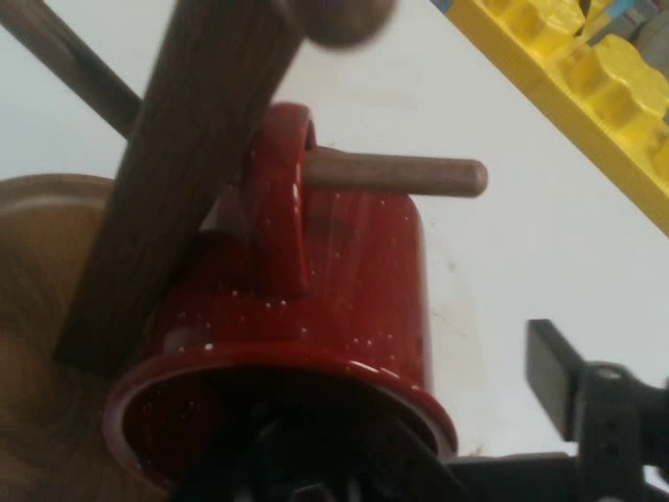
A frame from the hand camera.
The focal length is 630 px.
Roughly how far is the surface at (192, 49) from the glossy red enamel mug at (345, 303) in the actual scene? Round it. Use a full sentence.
The Euclidean distance from the surface at (192, 49) to the glossy red enamel mug at (345, 303) measures 7 cm.

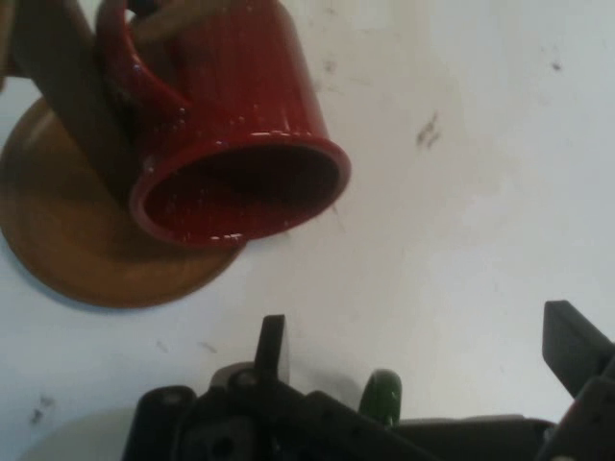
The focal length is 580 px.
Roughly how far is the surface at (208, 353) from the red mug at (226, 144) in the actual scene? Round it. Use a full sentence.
The Euclidean distance from the surface at (208, 353) to the red mug at (226, 144) measures 14 cm.

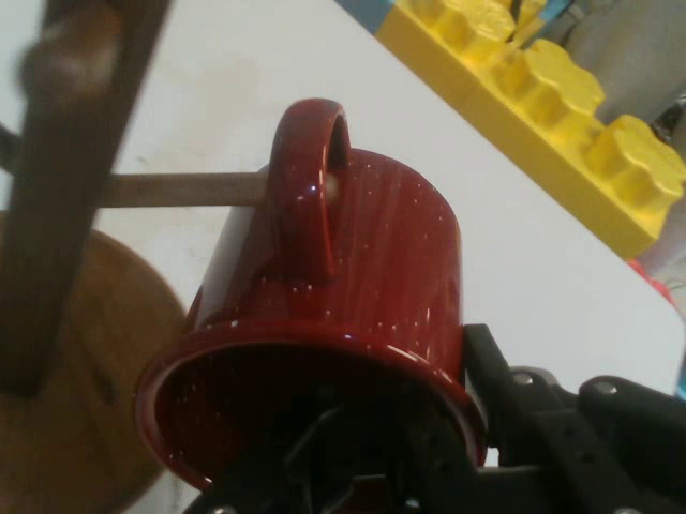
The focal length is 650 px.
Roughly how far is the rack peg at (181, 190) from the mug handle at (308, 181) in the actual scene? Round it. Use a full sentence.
The Euclidean distance from the rack peg at (181, 190) to the mug handle at (308, 181) measures 7 cm.

